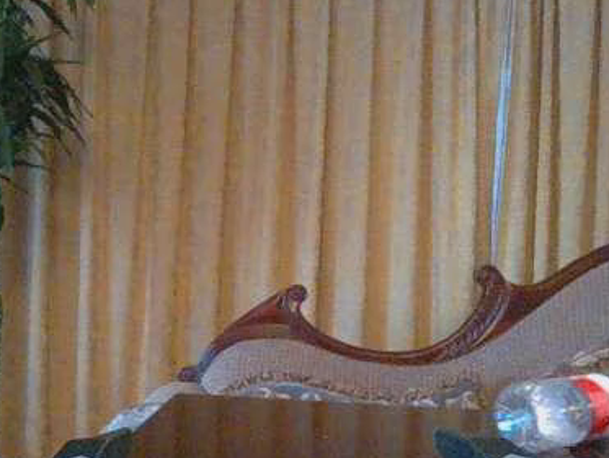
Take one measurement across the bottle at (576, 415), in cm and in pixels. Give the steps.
Actual span: about 6.2 cm
Edge pixels: (571, 376), (581, 443)
Apparent span = sqrt((581 - 571)^2 + (443 - 376)^2) = 68 px
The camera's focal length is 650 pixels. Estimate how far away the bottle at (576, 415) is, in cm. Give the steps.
Distance from the camera = focal length * actual span / apparent span = 650 * 6.2 / 68 = 59.3 cm
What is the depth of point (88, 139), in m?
2.494
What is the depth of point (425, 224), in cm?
239.0
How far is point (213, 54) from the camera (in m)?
2.440
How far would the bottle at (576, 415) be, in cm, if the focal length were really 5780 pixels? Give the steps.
Distance from the camera = focal length * actual span / apparent span = 5780 * 6.2 / 68 = 527.0 cm
